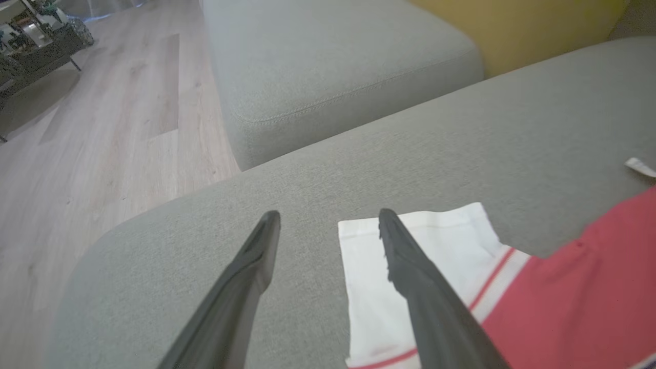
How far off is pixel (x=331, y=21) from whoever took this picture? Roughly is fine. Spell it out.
Six hundred one millimetres
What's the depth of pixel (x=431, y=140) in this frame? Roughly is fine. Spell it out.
Three hundred five millimetres
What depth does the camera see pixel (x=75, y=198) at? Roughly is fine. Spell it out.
Eight hundred seventy-six millimetres
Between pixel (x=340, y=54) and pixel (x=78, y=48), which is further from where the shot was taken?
Pixel (x=78, y=48)
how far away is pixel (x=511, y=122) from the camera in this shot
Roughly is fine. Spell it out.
Three hundred three millimetres
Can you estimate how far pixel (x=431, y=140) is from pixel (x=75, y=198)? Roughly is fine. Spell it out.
One thousand one hundred ninety-four millimetres
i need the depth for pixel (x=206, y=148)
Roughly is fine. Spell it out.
Nine hundred twenty-nine millimetres
